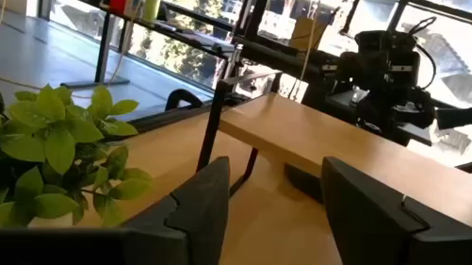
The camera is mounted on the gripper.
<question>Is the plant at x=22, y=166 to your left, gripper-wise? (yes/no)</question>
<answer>Yes.</answer>
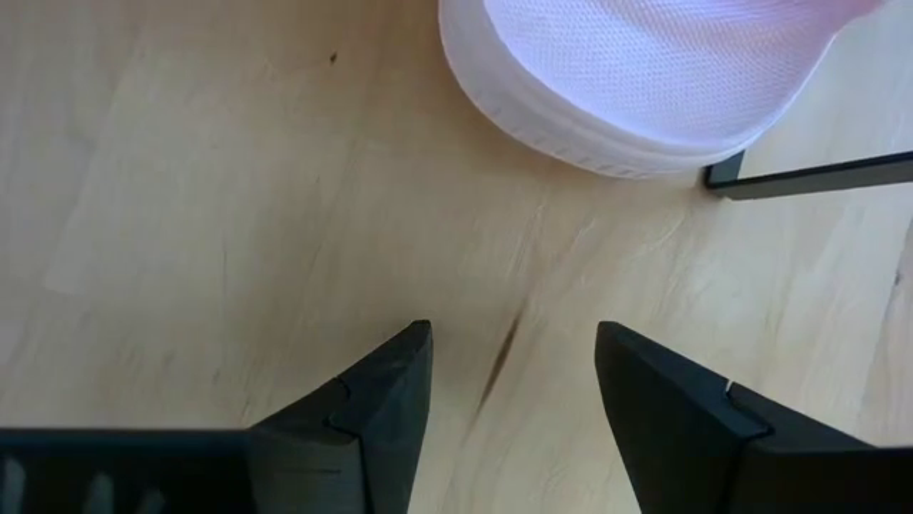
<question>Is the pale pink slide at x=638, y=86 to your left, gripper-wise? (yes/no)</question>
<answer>No.</answer>
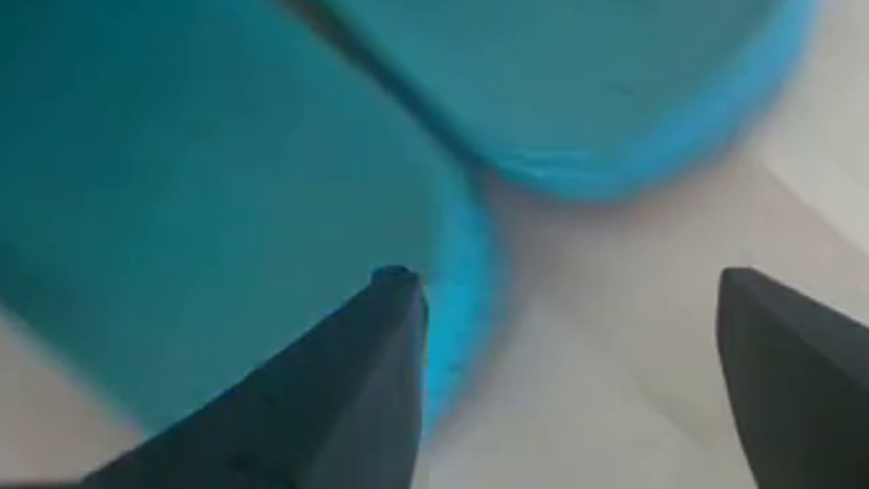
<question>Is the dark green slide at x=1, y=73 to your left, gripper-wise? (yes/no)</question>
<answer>Yes.</answer>
